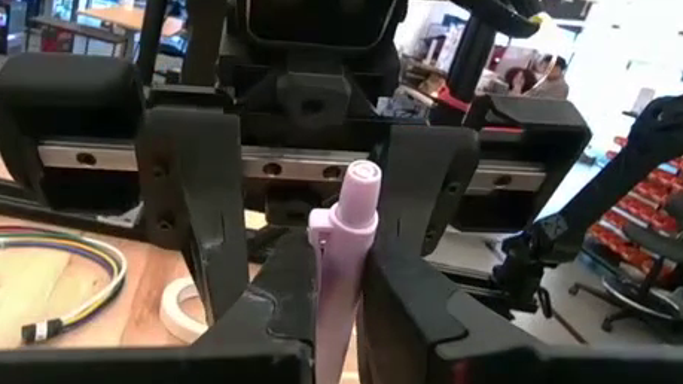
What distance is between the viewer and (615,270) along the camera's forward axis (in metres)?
3.346

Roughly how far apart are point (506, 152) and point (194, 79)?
0.455m

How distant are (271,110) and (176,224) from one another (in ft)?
0.153

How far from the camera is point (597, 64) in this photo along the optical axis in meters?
4.780

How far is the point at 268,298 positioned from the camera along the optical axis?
72mm

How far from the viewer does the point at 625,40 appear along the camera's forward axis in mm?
4742

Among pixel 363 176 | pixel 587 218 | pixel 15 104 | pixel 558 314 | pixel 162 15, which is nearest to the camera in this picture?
pixel 363 176

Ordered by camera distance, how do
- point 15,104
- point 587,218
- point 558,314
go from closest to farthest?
point 15,104
point 587,218
point 558,314

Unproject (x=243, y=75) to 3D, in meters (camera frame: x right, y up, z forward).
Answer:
(-0.031, 0.037, 0.148)

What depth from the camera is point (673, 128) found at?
693 mm

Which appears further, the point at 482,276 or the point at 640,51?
the point at 640,51

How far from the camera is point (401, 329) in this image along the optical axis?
7.0cm

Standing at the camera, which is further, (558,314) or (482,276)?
(558,314)

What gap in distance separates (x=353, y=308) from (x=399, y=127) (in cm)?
6.1

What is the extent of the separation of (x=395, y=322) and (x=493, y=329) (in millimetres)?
14

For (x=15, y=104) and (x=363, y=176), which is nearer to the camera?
(x=363, y=176)

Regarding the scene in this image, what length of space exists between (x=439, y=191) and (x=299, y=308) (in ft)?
0.296

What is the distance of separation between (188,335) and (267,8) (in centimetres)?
46.1

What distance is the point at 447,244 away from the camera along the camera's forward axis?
3.402 m

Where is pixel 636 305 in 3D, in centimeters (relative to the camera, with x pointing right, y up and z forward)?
(168.7, -65.2, 295.3)

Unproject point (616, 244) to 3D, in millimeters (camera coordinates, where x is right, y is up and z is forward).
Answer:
(1890, -360, 3514)

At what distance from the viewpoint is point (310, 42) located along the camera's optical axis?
153 millimetres

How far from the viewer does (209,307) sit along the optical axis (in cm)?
11.9
